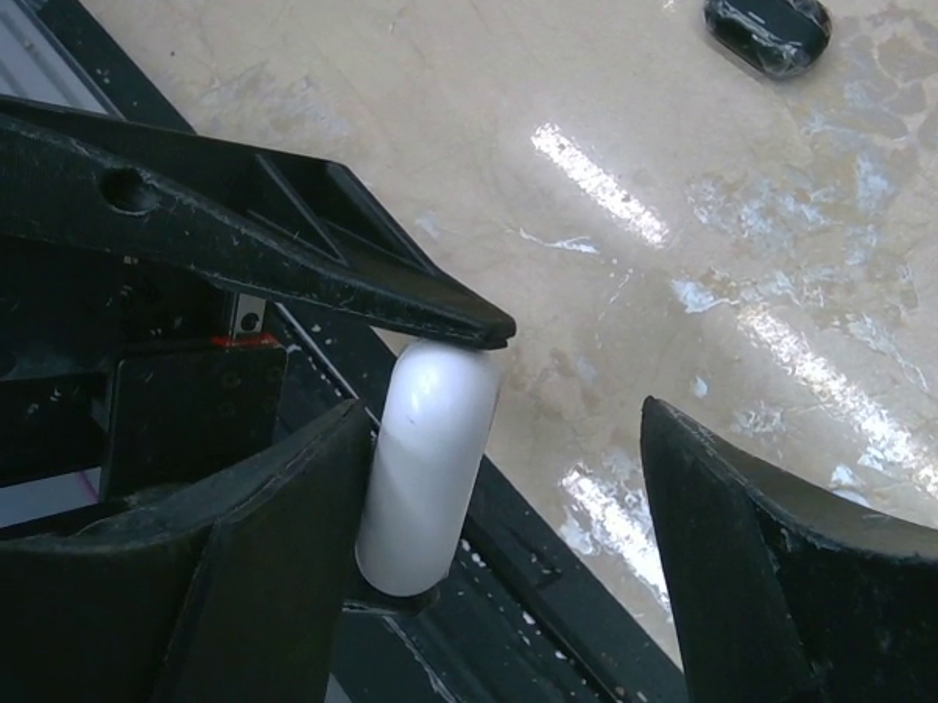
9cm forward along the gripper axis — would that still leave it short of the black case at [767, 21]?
yes
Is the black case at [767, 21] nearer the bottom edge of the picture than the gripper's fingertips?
no
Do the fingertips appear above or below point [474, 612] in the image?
above
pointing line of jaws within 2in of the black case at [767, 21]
no
